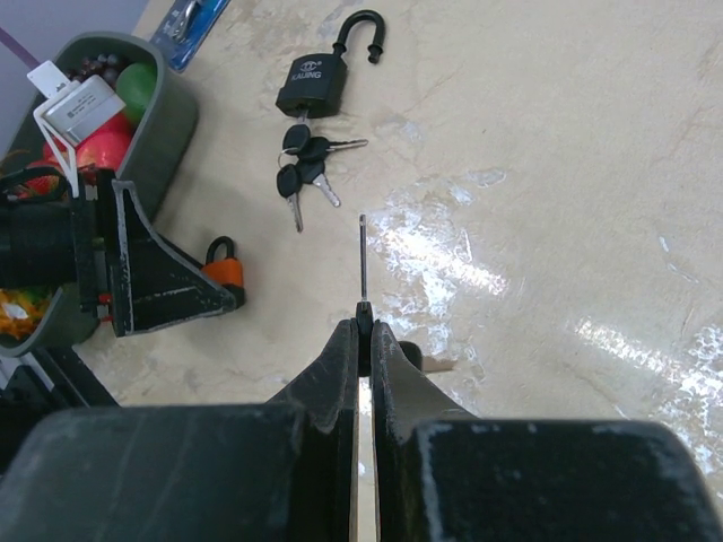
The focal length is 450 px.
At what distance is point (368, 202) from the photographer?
352 millimetres

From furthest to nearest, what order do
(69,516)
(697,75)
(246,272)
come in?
1. (246,272)
2. (697,75)
3. (69,516)

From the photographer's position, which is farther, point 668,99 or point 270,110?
point 270,110

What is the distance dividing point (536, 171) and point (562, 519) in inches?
11.69

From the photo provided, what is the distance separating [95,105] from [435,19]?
26.6cm

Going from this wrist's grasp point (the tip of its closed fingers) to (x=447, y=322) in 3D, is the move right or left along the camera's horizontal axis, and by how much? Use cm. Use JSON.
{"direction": "right", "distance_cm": 5.3}

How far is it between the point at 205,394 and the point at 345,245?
18.0 centimetres

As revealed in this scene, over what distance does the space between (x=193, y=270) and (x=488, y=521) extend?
0.316m

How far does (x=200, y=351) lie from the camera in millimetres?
398

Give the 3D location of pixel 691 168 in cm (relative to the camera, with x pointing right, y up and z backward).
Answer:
(18.5, 6.3, -25.3)

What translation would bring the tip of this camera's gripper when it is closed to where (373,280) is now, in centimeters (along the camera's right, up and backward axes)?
(0.4, 1.6, -18.4)

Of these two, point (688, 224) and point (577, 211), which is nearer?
point (688, 224)

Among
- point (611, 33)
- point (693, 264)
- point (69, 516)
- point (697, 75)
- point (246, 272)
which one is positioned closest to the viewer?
point (69, 516)

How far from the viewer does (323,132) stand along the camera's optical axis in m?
0.392

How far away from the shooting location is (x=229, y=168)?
43.8 centimetres

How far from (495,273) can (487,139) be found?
100mm

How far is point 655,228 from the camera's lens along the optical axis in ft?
0.836

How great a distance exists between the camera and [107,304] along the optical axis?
30.0 centimetres

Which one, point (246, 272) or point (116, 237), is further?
point (246, 272)

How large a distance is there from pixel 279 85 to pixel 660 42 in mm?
317

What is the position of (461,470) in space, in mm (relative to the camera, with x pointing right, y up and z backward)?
(6, -13, -31)

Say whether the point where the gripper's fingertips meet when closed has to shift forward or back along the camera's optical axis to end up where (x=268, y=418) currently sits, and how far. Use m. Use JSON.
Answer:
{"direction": "back", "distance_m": 0.115}

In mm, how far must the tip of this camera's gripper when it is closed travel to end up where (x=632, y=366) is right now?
177

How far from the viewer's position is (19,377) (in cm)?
50.1

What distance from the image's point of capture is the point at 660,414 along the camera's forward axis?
0.233 m

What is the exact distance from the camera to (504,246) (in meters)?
0.293

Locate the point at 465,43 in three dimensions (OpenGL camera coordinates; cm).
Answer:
(7.5, 18.4, -34.5)
